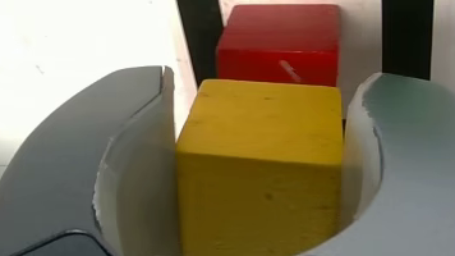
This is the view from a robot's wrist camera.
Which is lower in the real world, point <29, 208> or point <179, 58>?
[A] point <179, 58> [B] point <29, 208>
[A] point <179, 58>

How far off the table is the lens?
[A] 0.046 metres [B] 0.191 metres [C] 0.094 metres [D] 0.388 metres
[B] 0.191 metres

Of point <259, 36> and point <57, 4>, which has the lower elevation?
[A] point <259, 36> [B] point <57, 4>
[B] point <57, 4>

